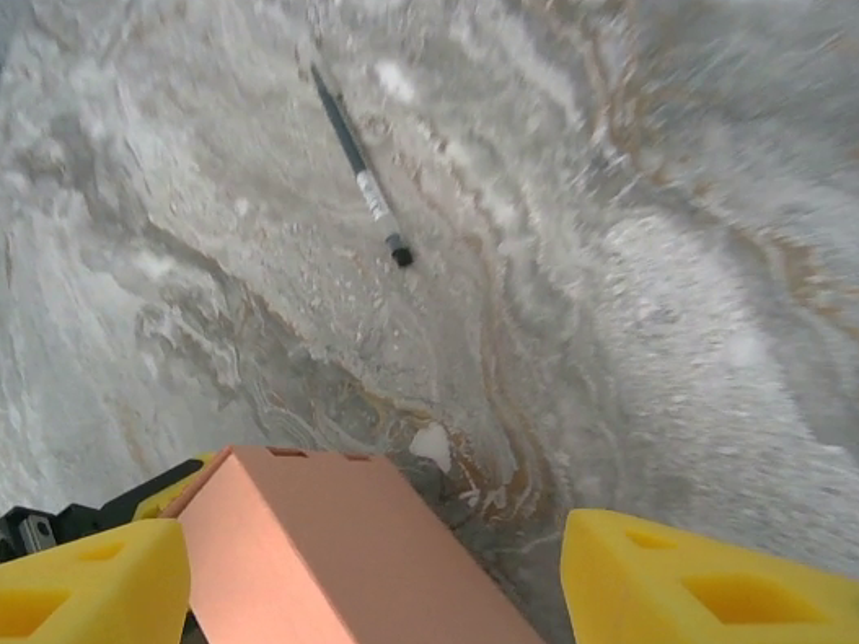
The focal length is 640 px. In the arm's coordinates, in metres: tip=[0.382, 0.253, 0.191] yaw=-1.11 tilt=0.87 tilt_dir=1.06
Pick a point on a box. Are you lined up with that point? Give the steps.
Box: pixel (351, 564)
Where the gripper would land if lowered vertically: (635, 488)
Error right in the image ≈ -0.056 m
Error up in the image ≈ -0.016 m
Image right, in the arm's axes = (cos(yaw), sin(yaw)) = (cos(-1.11), sin(-1.11)) = (0.445, -0.896)
Image up, in the arm's axes = (-sin(yaw), cos(yaw)) = (0.896, 0.445)
Move = error right * image right + error up * image up = -0.056 * (0.445, -0.896) + (-0.016) * (0.896, 0.445) = (-0.039, 0.043) m
Goal = tip + move = (0.382, 0.253) + (-0.039, 0.043) = (0.343, 0.296) m
Length of the move = sqrt((-0.039)^2 + 0.043^2) = 0.058 m
Lined up (within 0.02 m)? 0.058 >= 0.02, so no
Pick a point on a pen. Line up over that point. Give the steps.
Pen: pixel (357, 173)
Where the gripper would land if lowered vertically: (635, 488)
Error right in the image ≈ -0.111 m
Error up in the image ≈ 0.151 m
Image right, in the arm's axes = (cos(yaw), sin(yaw)) = (cos(-1.11), sin(-1.11)) = (0.445, -0.896)
Image up, in the arm's axes = (-sin(yaw), cos(yaw)) = (0.896, 0.445)
Move = error right * image right + error up * image up = -0.111 * (0.445, -0.896) + 0.151 * (0.896, 0.445) = (0.086, 0.167) m
Goal = tip + move = (0.382, 0.253) + (0.086, 0.167) = (0.468, 0.420) m
Length of the move = sqrt(0.086^2 + 0.167^2) = 0.188 m
Lined up before moving (within 0.02 m)? 0.188 >= 0.02, so no
